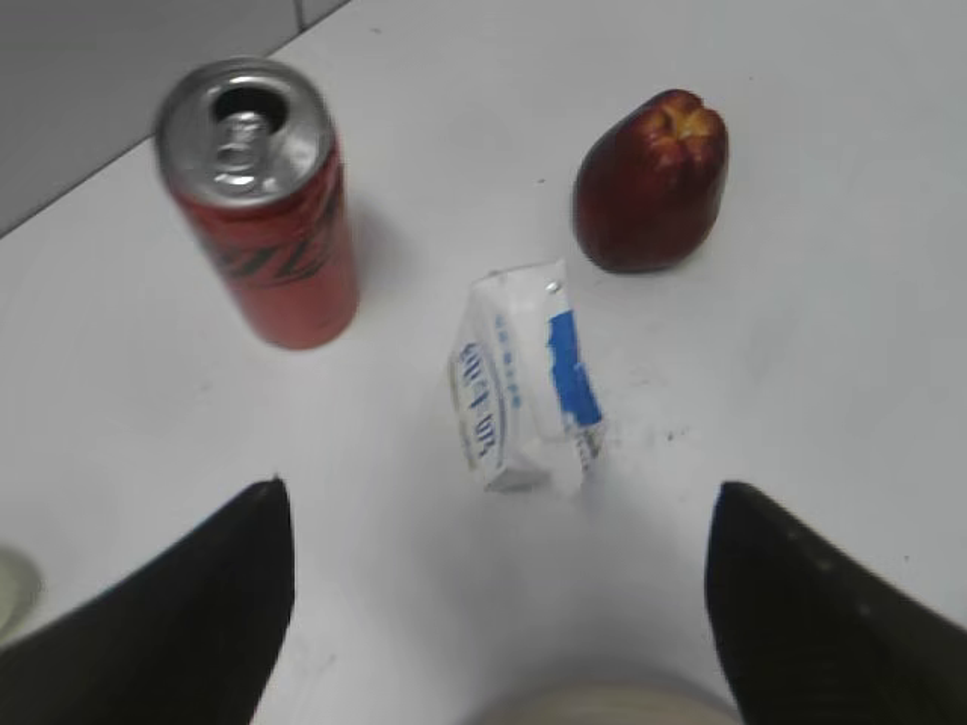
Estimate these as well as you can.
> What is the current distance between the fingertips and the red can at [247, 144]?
14.7 cm.
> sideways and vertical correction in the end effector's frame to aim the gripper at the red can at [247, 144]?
7.2 cm to the left, then 5.1 cm up.
